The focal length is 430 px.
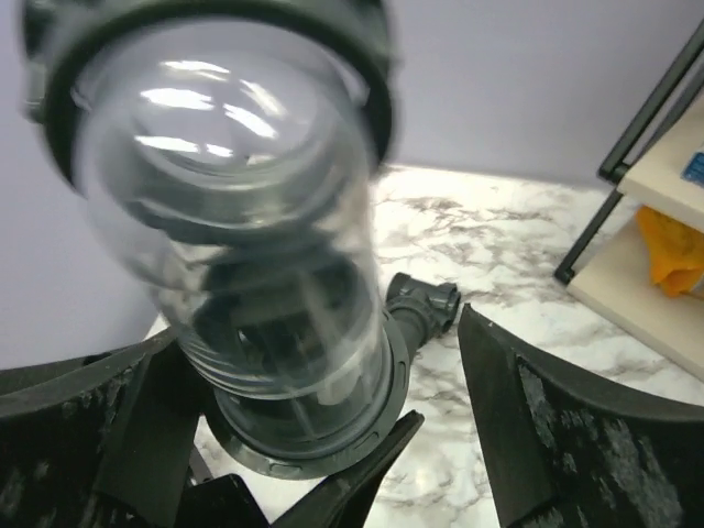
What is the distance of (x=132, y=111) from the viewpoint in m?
0.063

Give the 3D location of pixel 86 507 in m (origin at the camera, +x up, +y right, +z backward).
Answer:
(-0.043, -0.047, -0.075)

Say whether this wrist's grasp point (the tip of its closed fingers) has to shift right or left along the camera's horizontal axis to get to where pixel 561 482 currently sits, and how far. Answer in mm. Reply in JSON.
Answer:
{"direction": "right", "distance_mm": 43}

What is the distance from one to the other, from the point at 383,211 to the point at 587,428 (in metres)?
0.697

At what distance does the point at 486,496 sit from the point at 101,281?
58.9cm

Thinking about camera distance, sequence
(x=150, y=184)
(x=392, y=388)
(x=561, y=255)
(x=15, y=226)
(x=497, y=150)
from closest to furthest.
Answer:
(x=150, y=184), (x=392, y=388), (x=15, y=226), (x=561, y=255), (x=497, y=150)

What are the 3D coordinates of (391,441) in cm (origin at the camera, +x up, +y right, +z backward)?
(-5.8, 1.2, -14.3)

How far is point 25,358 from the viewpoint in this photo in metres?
0.534

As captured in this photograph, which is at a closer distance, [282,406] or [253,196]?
[253,196]

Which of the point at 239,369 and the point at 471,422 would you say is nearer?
the point at 239,369

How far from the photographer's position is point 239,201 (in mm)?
69

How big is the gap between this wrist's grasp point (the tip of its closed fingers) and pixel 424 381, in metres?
0.462

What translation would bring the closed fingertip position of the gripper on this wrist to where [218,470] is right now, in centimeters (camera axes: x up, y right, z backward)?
(-24.5, -17.2, -40.8)

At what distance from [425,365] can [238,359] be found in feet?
1.724

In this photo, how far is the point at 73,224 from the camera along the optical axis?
1.864ft

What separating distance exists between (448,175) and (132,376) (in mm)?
742

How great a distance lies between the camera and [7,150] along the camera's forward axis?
18.94 inches

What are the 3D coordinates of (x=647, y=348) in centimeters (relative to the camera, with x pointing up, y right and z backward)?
(-10.6, 38.1, -55.6)

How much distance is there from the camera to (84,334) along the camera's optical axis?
608mm

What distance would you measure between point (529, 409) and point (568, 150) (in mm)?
700

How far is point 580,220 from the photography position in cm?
68.0

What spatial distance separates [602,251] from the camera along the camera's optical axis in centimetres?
61.3

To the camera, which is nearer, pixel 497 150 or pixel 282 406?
pixel 282 406

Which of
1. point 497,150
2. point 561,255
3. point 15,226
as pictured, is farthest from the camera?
point 497,150

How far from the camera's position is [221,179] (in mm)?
68

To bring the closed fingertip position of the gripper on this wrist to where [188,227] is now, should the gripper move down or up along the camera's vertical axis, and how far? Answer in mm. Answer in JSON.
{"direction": "up", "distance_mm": 26}

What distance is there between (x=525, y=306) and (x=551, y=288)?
49mm
